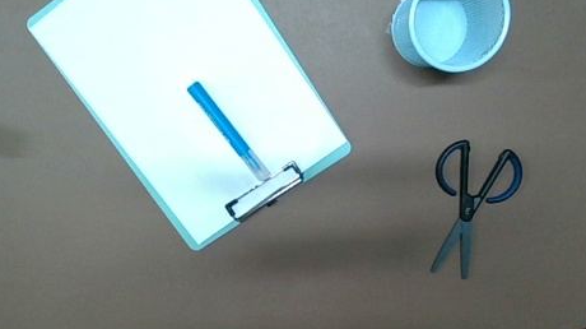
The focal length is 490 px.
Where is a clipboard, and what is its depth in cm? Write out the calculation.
Location: (147, 45)
Edge pixels: (111, 141), (272, 23)
Size in the image = sqrt((272 - 111)^2 + (141 - 23)^2) = 200 px
Physical size ≈ 22.1 cm
Distance from the camera = focal length * physical size / size in the image = 490 * 22.1 / 200 = 54.1 cm
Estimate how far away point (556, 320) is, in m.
0.60
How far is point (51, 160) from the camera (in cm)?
55.7
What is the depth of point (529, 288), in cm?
58.9
